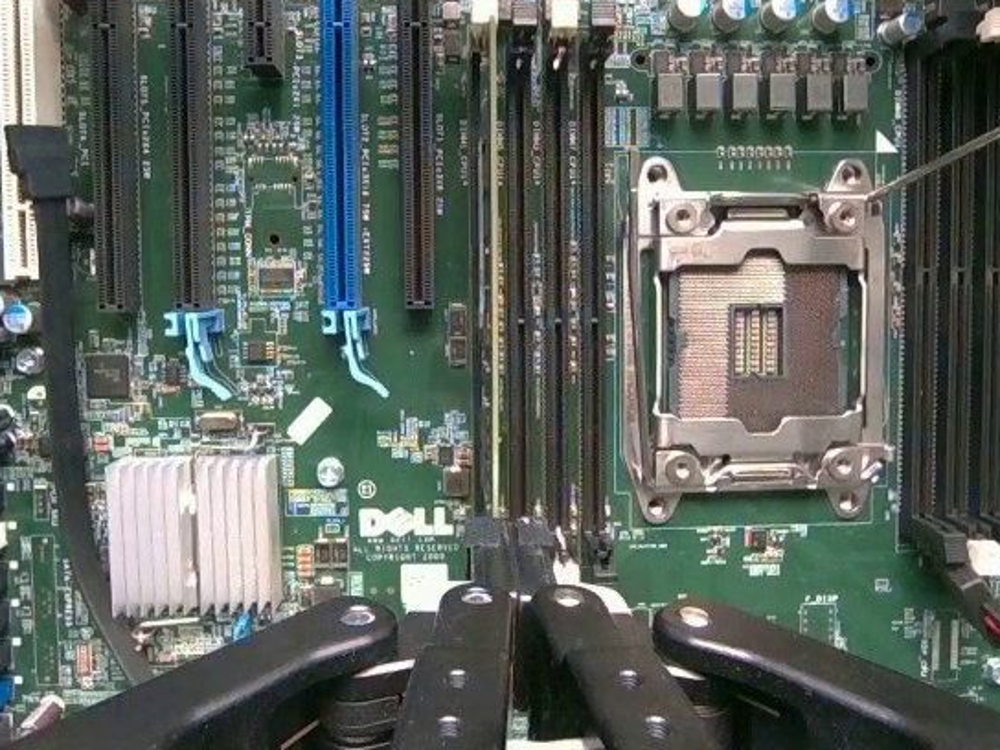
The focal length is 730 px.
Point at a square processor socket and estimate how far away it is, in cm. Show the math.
Position in the image: (756, 289)
Endpoints: (752, 193), (758, 491)
Span in pixels = √((758 − 752)² + (491 − 193)²) = 298 px
Actual span ≈ 8.4 cm
Depth = focal length × actual span ÷ span in pixels = 730 × 8.4 ÷ 298 = 20.6 cm
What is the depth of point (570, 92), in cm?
20.2
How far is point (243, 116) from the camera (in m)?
0.20
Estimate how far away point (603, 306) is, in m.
0.20
